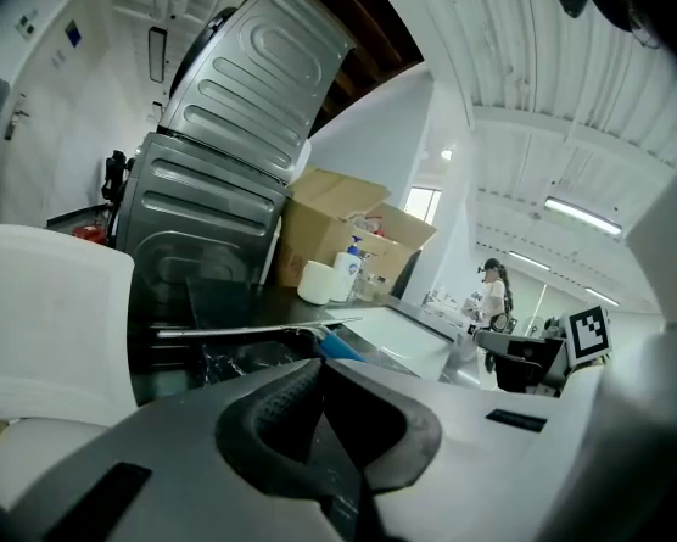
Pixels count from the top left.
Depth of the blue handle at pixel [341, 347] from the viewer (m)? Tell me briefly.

Looks like 0.24 meters.

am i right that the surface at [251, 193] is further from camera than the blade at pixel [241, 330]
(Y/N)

Y

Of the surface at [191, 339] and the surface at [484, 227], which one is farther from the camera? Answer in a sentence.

It's the surface at [484, 227].

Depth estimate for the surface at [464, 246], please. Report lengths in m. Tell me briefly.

4.27 meters or so.

